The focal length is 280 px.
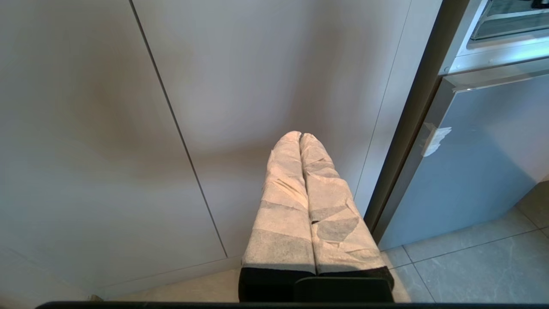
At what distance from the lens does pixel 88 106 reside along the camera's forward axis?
18.46 inches

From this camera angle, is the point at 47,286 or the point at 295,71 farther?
the point at 47,286

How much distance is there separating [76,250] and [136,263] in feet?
0.622

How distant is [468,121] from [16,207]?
998 mm

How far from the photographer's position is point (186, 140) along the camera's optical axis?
0.576m

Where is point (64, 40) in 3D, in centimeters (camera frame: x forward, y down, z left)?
(39.1, -16.3, 28.8)

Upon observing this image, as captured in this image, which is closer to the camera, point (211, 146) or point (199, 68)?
point (199, 68)

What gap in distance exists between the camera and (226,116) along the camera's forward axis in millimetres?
558

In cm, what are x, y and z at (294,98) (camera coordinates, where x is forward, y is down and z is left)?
(56.8, -12.0, -4.4)

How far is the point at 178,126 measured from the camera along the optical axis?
54.6cm

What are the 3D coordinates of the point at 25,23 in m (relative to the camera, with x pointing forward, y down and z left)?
(0.368, -0.174, 0.320)

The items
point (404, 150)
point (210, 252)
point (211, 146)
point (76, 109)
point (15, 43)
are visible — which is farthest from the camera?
point (210, 252)

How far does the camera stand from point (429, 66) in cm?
60.4

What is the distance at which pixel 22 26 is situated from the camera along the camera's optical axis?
0.368m

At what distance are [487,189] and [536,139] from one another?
8.89 inches

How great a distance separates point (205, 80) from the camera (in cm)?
49.0

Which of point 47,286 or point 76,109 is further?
point 47,286

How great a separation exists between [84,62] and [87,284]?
0.812m

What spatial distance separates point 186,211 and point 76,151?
1.006 ft

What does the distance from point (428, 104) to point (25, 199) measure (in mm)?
894

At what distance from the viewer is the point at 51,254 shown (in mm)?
736

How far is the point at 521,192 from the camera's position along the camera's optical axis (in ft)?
3.359

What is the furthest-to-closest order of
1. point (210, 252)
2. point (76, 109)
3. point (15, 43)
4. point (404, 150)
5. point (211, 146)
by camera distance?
1. point (210, 252)
2. point (404, 150)
3. point (211, 146)
4. point (76, 109)
5. point (15, 43)
